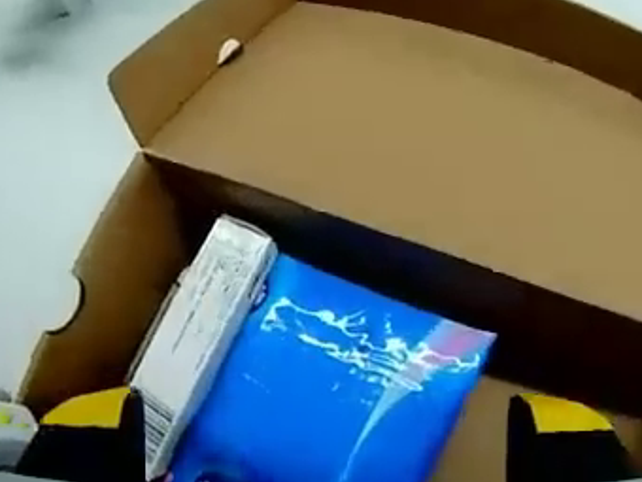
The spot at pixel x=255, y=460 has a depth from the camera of 13.5 centimetres.
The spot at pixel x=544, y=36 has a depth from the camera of 17.5 centimetres.
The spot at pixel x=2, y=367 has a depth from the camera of 23.0 centimetres.
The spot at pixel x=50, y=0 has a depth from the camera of 39.5 centimetres.
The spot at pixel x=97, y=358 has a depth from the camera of 16.3 centimetres.
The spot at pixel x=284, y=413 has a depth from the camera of 14.2 centimetres.
